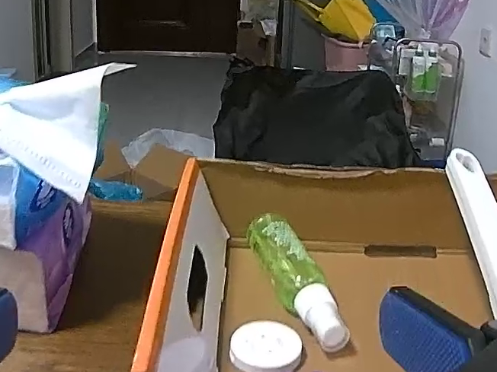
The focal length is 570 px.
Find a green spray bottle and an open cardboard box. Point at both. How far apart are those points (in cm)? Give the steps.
Green spray bottle: pixel (291, 265), depth ≈ 34.9 cm
Open cardboard box: pixel (180, 230), depth ≈ 30.5 cm
Difference across the image ≈ 7.4 cm
Depth difference = 34.9 - 30.5 = 4.4 cm
Straight-line distance = √(difference across the image² + depth difference²) = √(7.4² + 4.4²) = 8.6 cm
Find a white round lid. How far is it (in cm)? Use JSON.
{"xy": [268, 348], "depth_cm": 30.1}
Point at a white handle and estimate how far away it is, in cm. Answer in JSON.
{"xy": [488, 233], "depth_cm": 31.8}
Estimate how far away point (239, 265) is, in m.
0.399
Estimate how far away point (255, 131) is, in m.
1.400
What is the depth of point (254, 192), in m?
0.407
